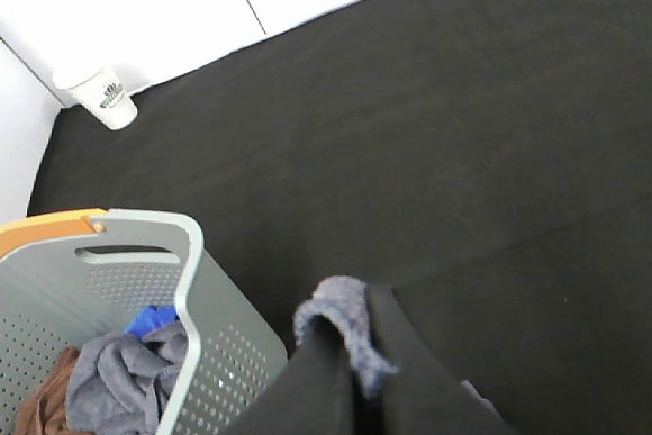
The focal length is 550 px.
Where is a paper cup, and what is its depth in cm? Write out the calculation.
Pixel: (98, 91)
Edge pixels: (85, 107), (113, 72)
Apparent size = √((113 − 85)² + (107 − 72)²) = 45 px
Actual size ≈ 7.4 cm
Depth = focal length × actual size / apparent size = 550 × 7.4 / 45 = 90.4 cm
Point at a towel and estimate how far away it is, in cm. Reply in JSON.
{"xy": [124, 378], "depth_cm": 50.5}
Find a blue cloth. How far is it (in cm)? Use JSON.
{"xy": [151, 318], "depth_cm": 57.0}
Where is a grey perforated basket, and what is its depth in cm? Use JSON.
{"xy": [71, 290], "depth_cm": 56.6}
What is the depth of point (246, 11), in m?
0.992
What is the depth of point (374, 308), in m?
0.105
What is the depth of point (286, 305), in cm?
58.5
